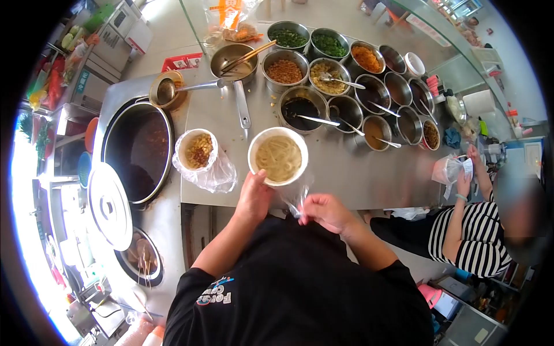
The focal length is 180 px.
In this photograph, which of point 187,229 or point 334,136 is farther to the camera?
point 187,229

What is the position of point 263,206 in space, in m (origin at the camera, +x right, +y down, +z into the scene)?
(-0.046, 0.069, 0.420)

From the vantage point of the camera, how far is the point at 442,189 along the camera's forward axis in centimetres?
66.4

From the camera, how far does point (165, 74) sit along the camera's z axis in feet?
1.594

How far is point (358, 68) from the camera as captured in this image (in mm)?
556

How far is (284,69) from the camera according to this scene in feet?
1.832

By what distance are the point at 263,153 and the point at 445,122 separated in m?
1.085

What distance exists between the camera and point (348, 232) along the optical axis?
0.361 metres

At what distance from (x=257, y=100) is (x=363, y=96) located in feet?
1.392

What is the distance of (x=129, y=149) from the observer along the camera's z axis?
1.996 feet

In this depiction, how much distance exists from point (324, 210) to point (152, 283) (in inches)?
33.15

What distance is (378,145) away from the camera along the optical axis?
23.41 inches

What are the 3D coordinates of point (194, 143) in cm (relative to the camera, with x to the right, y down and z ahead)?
(-26.4, -10.3, 48.1)

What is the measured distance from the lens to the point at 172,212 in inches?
22.25

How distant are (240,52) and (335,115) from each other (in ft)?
1.350

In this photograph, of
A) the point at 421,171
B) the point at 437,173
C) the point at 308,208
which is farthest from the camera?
the point at 421,171

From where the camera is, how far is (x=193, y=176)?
0.449 meters

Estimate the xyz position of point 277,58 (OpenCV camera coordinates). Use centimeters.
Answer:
(-1.9, -41.1, 51.7)

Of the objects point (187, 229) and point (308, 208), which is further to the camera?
point (187, 229)

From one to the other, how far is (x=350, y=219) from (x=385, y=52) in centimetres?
72.0

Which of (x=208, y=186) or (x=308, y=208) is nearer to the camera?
(x=308, y=208)

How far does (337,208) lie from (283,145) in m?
0.190

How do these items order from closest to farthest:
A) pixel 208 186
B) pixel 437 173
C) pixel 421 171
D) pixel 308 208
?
pixel 308 208 → pixel 208 186 → pixel 437 173 → pixel 421 171
